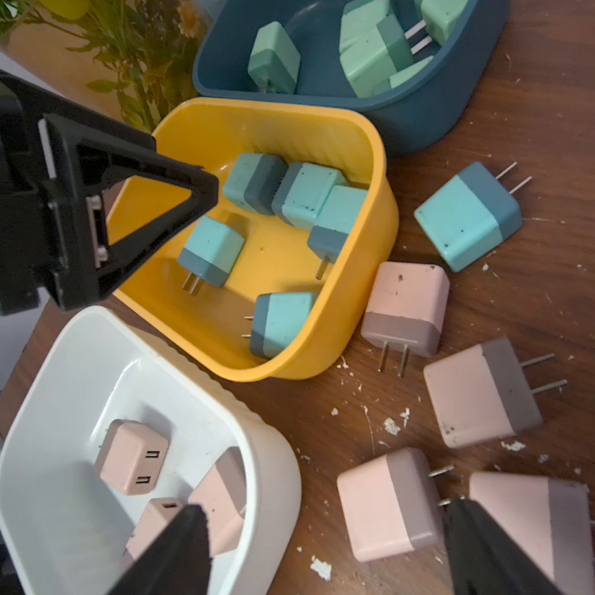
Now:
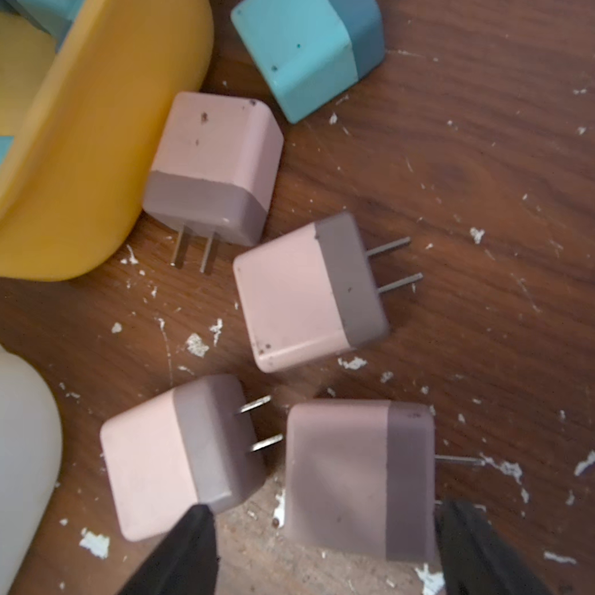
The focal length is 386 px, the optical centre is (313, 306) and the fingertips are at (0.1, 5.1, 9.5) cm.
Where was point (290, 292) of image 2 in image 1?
[466, 391]
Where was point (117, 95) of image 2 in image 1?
[356, 274]
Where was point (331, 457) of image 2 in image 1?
[505, 513]
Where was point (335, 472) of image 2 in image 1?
[509, 525]
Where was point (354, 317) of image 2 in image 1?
[516, 410]
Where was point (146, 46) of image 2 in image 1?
[371, 245]
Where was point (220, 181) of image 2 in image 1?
[413, 318]
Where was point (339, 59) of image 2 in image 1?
[490, 235]
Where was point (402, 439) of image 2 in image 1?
[562, 505]
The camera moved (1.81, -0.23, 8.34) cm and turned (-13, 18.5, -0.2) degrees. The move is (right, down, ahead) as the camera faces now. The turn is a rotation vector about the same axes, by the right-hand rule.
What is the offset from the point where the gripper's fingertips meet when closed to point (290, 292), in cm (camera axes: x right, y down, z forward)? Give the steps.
In image 1: (466, 391)
Lens distortion: small
With the camera's turn undone = (466, 391) rotated by (13, -18.5, 0.2) degrees = (332, 299)
Disparity in x = 332 - 290 = 42 px
Pixels from centre = 332 - 313 = 19 px
Depth = (focal length · move right - pixels from centre · move ahead) / disparity = (386 · 1.81 - 19 · 8.34) / 42 = (698.66 - 158.46) / 42 = 540.2 / 42 = 12.9 cm
Right of the camera = (x - centre x) · depth / focal length = (290 - 313) · 12.9 / 386 = -0.8 cm
Down from the camera = (y - centre y) · depth / focal length = (292 - 306) · 12.9 / 386 = -0.5 cm
Offset = (right, down, depth) - fingertips = (-0.8, -0.5, 12.9) - (0.1, 5.1, 9.5) = (-0.9, -5.6, 3.4) cm
Between the fingers? no
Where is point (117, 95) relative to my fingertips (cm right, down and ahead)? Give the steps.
In image 1: (356, 274)
Lens distortion: small
With the camera's turn undone = (356, 274) rotated by (13, -18.5, 0.2) degrees = (229, 180)
Disparity in x = 229 - 117 = 112 px
Pixels from centre = 229 - 313 = -84 px
Depth = (focal length · move right - pixels from centre · move ahead) / disparity = (386 · 1.81 - (-84) · 8.34) / 112 = (698.66 - (-700.56)) / 112 = 1399.22 / 112 = 12.5 cm
Right of the camera ≈ -6.4 cm
Down from the camera ≈ -6.4 cm
Offset = (right, down, depth) - fingertips = (-6.4, -6.4, 12.5) - (0.1, 5.1, 9.5) = (-6.5, -11.5, 3.0) cm
Between the fingers? no
